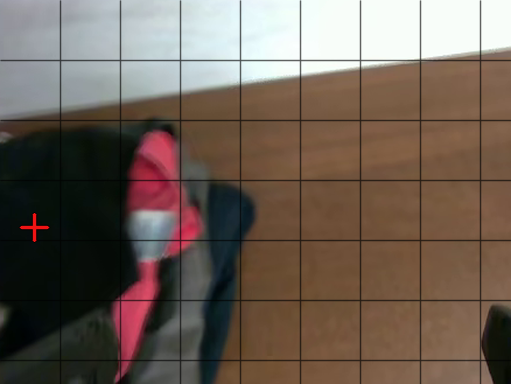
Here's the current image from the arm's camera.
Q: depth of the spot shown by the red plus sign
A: 23.8 cm
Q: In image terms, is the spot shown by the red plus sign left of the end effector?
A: yep
